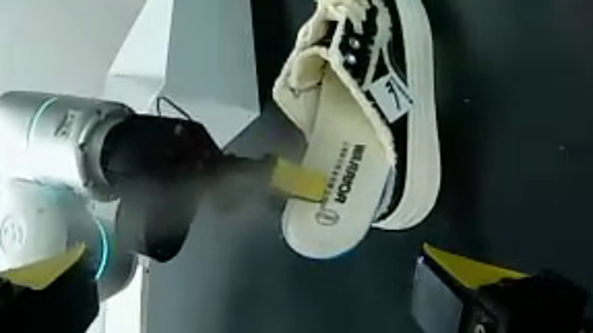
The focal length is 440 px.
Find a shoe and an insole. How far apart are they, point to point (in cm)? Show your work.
Shoe: pixel (354, 85), depth ≈ 30.8 cm
Insole: pixel (346, 149), depth ≈ 32.0 cm
Difference across the image ≈ 4.8 cm
Depth difference = 32.0 - 30.8 = 1.2 cm
Total distance = sqrt(difference across the image^2 + depth difference^2) = sqrt(4.8^2 + 1.2^2) = 4.9 cm
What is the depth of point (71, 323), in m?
0.093
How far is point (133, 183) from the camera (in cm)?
33.0
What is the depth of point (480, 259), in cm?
26.4
